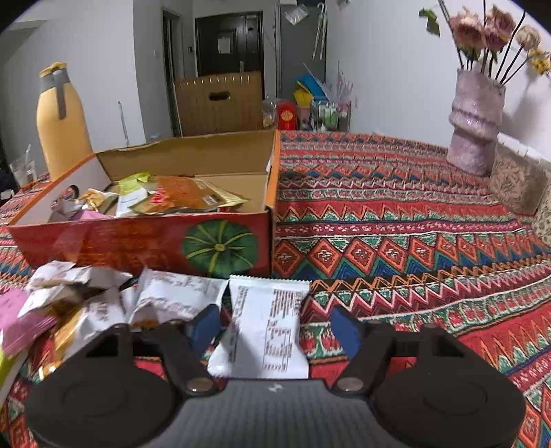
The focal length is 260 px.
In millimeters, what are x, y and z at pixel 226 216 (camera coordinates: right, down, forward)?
(-33, -21, 165)

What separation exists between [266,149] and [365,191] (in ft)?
0.50

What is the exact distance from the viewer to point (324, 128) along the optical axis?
5.788 ft

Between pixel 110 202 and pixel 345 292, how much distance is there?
34.1 centimetres

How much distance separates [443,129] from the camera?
0.69 metres

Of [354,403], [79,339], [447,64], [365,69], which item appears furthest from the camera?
[365,69]

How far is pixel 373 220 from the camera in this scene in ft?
0.92

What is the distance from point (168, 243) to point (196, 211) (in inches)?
1.27

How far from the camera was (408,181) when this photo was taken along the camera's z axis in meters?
0.37

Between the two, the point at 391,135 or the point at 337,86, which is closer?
the point at 391,135

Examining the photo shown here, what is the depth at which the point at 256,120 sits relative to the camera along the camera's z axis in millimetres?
1052

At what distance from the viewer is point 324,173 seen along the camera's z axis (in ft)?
1.27

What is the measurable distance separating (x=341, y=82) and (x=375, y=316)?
2235mm

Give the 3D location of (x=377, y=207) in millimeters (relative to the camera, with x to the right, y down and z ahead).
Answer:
(126, -52, 301)

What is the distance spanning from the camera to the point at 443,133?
0.69 meters

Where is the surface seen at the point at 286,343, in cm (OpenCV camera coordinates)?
(0.6, 5.9, 15.2)

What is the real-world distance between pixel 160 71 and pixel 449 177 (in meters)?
3.39

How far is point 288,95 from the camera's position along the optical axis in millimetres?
2521

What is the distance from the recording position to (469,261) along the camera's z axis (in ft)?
0.73

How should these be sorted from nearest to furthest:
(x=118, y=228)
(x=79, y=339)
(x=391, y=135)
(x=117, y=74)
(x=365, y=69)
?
(x=79, y=339), (x=118, y=228), (x=391, y=135), (x=365, y=69), (x=117, y=74)

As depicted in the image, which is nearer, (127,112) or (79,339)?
(79,339)

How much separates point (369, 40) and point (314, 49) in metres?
1.41

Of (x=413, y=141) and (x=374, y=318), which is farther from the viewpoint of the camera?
(x=413, y=141)
